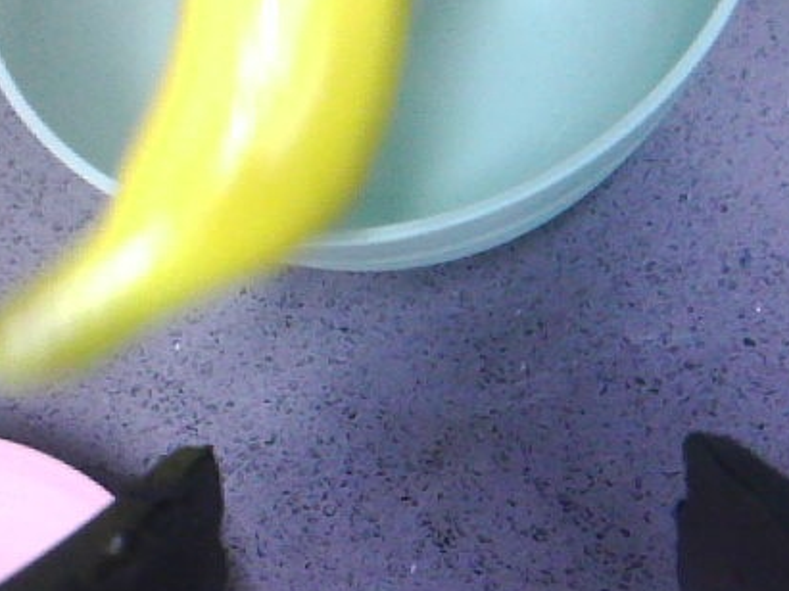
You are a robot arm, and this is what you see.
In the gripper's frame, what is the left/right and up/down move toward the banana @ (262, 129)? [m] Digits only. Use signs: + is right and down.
(-0.029, -0.041)
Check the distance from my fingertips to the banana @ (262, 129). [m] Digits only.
0.076
